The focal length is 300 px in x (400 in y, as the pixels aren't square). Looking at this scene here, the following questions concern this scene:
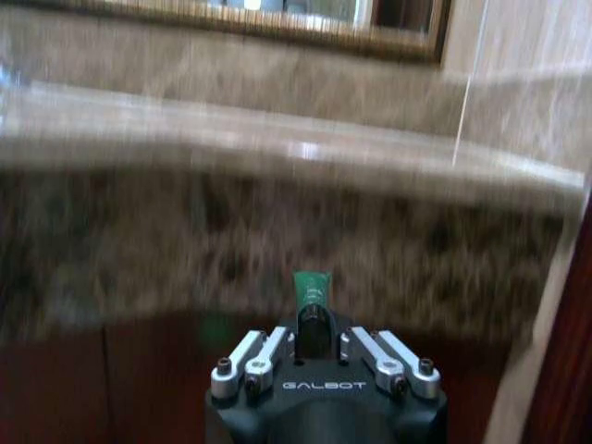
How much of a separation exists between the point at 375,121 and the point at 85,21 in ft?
2.210

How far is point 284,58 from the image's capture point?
685 millimetres

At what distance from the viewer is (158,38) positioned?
2.212ft

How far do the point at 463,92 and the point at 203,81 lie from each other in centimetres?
60.6

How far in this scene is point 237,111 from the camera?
732 millimetres

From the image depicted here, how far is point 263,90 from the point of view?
0.700 metres

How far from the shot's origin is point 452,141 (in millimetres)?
717

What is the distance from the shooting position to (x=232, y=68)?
0.690m

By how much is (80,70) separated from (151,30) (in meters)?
0.181

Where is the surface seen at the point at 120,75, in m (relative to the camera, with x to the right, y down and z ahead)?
(-0.407, -0.264, 0.691)

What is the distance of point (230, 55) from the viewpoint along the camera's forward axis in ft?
2.239

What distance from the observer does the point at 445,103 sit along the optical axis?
2.323 feet

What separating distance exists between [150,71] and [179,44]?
0.084 meters

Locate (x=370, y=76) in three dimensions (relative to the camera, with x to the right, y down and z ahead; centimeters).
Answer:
(16.8, -26.3, 69.5)

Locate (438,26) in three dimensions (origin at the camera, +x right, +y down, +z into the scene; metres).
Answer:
(0.315, -0.337, 0.667)

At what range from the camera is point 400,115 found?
714mm

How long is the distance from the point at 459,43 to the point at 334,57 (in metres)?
0.288

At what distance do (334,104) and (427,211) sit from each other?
469 mm
